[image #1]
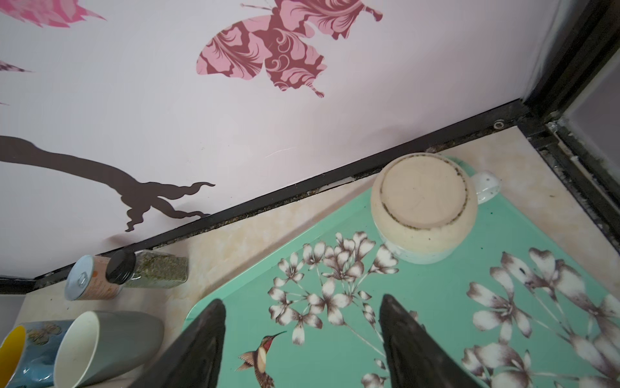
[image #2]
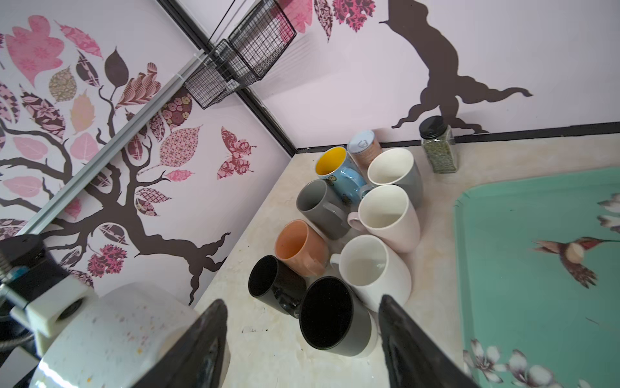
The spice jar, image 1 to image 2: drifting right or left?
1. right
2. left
1
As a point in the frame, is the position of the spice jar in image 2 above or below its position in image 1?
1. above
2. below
1
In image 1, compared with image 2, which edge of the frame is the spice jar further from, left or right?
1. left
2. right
2
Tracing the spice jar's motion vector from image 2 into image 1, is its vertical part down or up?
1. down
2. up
1
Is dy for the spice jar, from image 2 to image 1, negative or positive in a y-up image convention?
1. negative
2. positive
1
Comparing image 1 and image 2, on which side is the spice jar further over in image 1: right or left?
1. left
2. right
1
